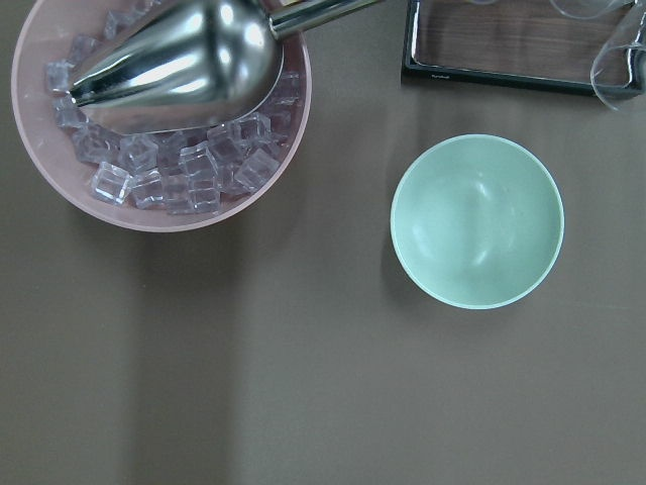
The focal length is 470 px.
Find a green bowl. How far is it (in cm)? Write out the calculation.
Position in the image: (478, 221)
Edges: (477, 134), (477, 308)
Apparent size = 308 − 134 = 174 px
Actual size ≈ 13.7 cm
Distance = focal length × actual size ÷ apparent size = 470 × 13.7 ÷ 174 = 37.0 cm
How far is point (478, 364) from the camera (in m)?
0.416
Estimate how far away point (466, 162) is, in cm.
39.0
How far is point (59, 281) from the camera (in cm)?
40.1
